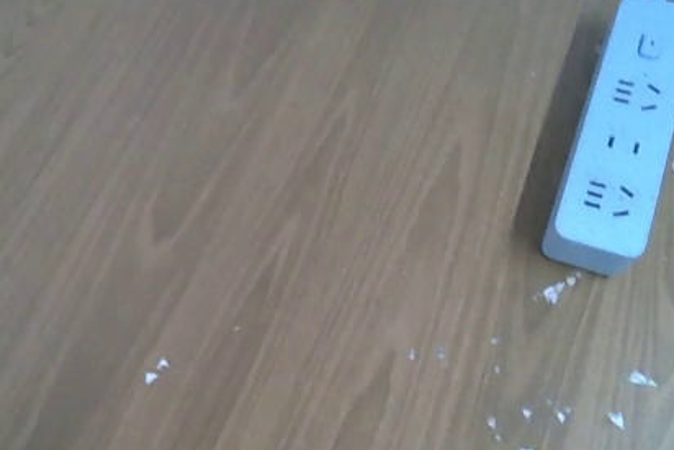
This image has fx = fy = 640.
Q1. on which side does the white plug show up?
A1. Right.

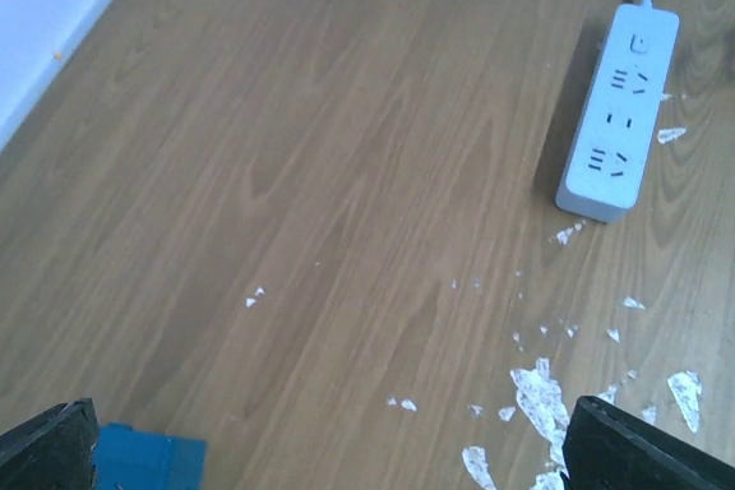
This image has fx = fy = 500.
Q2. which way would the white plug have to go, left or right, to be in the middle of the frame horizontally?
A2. Left.

